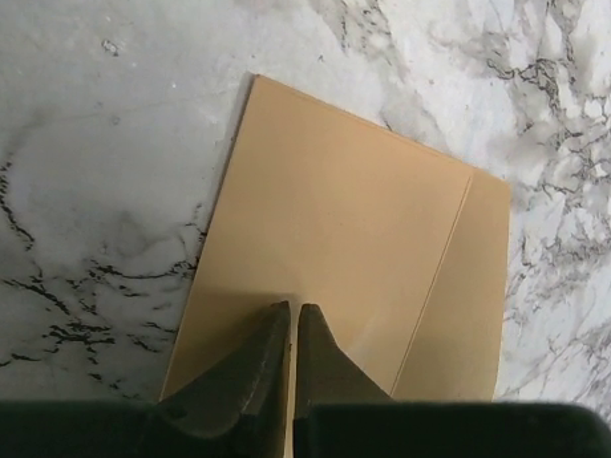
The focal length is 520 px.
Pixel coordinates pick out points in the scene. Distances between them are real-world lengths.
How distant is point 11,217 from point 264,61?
0.208 feet

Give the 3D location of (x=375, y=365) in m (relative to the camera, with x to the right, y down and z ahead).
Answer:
(0.027, 0.052, 0.196)

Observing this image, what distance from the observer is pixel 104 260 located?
0.112m

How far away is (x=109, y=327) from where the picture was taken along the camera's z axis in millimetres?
118

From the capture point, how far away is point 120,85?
0.103 meters

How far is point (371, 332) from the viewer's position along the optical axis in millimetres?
187

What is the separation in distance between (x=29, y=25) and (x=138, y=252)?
0.049m

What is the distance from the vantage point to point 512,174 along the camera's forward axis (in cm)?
22.0

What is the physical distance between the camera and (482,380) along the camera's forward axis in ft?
0.775

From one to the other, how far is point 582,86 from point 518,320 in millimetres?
125

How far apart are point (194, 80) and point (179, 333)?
6.2cm

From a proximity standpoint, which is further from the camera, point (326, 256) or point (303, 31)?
point (326, 256)

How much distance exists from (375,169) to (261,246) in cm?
4.5

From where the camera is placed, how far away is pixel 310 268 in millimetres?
154

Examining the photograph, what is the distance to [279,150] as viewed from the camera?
5.23 inches

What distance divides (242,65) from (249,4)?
0.042 feet

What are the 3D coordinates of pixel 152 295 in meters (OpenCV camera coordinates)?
(-0.036, 0.016, 0.123)

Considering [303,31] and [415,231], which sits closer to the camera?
[303,31]

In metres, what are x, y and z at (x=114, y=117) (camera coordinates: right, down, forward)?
(-0.038, -0.022, 0.104)

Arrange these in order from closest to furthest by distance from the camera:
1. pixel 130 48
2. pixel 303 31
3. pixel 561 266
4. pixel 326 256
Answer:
pixel 130 48 → pixel 303 31 → pixel 326 256 → pixel 561 266

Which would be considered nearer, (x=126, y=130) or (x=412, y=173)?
(x=126, y=130)

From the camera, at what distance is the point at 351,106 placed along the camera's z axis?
14.5cm

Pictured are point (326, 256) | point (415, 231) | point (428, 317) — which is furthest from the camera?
point (428, 317)
